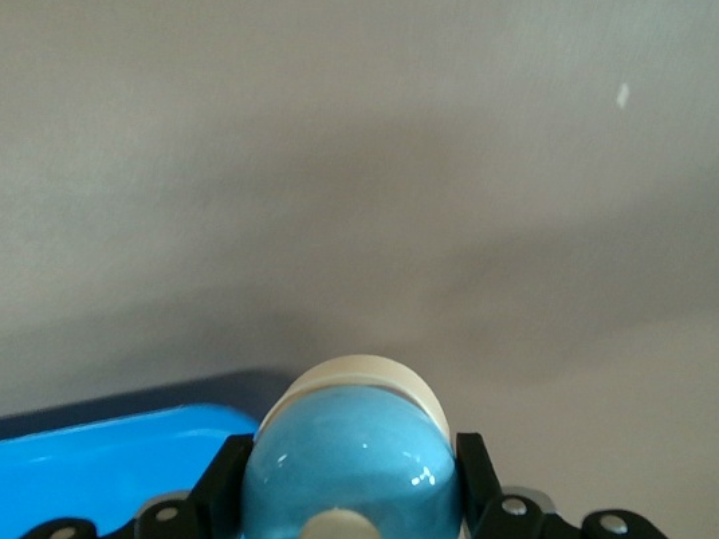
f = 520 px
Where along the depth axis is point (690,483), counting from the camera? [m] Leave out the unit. 0.247
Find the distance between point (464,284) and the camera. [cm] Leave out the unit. 23.3
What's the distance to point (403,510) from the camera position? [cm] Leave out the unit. 12.3
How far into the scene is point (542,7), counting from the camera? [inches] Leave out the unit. 7.7
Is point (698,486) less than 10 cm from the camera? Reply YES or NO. NO
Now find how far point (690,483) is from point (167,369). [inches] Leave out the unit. 10.5
